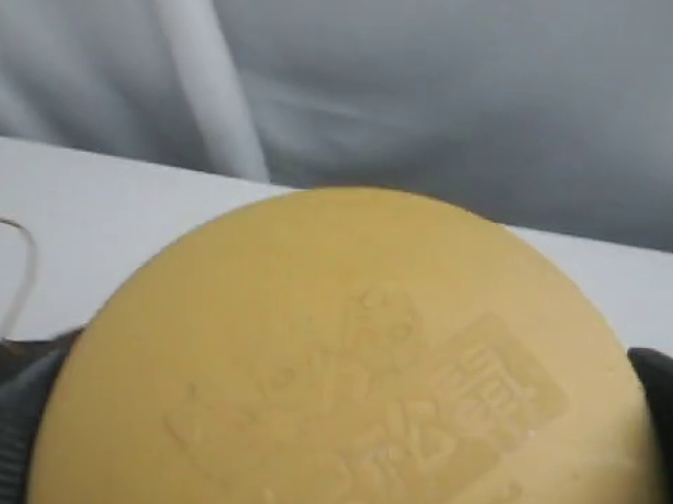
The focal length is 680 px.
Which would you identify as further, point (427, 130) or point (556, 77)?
point (427, 130)

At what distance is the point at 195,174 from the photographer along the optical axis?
2.567ft

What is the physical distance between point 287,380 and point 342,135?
0.798 metres

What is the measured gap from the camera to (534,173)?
30.04 inches

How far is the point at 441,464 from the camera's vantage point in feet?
0.237

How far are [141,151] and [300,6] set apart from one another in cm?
34.5

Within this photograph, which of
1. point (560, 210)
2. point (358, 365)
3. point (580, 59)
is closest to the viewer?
point (358, 365)

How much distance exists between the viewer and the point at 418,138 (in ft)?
2.655

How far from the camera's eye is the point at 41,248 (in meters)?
0.758

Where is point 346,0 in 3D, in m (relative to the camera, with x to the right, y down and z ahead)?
(0.010, -0.249, 0.679)

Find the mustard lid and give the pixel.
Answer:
[344,407]

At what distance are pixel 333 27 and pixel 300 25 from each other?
0.039m

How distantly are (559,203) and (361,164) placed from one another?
254 mm

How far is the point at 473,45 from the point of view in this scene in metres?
0.664

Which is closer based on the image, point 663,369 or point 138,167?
point 663,369

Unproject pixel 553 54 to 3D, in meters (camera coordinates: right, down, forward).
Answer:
(0.200, -0.182, 0.634)

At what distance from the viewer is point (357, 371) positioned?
0.256 feet

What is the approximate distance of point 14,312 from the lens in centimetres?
70.7
